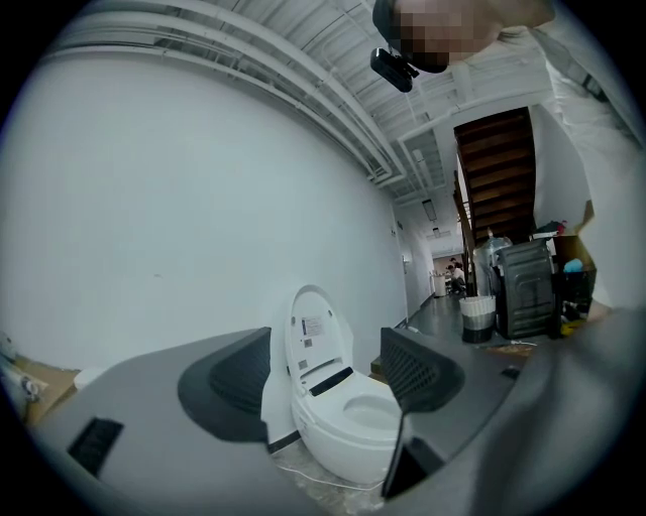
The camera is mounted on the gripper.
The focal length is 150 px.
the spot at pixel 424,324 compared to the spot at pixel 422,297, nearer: the spot at pixel 424,324
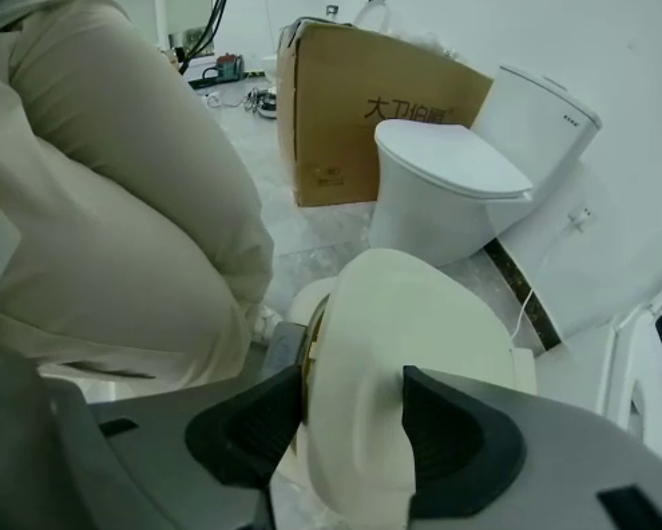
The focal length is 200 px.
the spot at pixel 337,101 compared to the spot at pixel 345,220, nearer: the spot at pixel 337,101
